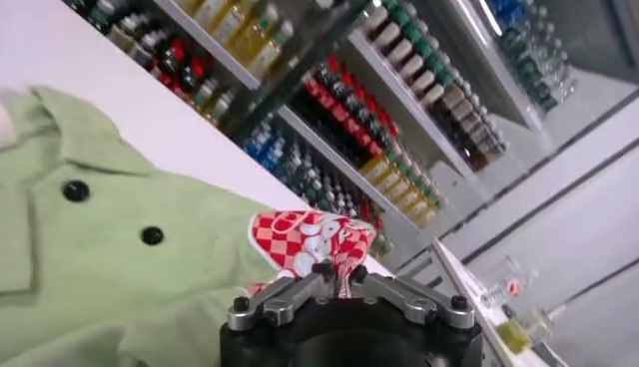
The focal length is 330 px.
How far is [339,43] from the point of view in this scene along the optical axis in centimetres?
102.9

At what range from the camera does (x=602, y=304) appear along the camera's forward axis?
2715 millimetres

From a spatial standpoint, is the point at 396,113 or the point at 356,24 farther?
the point at 396,113

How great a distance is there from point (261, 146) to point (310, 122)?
20.5cm

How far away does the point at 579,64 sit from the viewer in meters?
1.452

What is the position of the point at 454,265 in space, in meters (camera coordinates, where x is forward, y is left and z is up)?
(1.306, -0.538, -0.306)

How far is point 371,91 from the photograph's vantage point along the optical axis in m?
1.494

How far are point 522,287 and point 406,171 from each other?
61.1 centimetres

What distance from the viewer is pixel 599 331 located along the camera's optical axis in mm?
2835

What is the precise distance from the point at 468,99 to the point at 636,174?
6.159 feet

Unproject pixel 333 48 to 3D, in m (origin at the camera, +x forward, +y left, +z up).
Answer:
(1.030, -0.045, 0.441)

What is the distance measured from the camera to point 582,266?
256.2 centimetres

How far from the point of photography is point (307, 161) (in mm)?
1406

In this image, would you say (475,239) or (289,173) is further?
(475,239)

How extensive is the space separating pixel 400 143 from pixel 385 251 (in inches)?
19.99

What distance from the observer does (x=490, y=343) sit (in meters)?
1.011

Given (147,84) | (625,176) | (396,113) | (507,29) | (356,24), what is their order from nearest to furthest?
(147,84) < (356,24) < (507,29) < (396,113) < (625,176)

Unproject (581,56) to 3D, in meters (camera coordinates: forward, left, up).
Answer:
(1.416, -1.137, 0.575)

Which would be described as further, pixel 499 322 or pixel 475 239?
pixel 475 239

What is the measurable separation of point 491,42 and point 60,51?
1.375m

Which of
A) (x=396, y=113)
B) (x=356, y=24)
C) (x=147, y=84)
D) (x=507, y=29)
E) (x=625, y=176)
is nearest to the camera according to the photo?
(x=147, y=84)

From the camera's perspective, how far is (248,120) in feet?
3.572

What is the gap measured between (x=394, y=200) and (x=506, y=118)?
700 millimetres
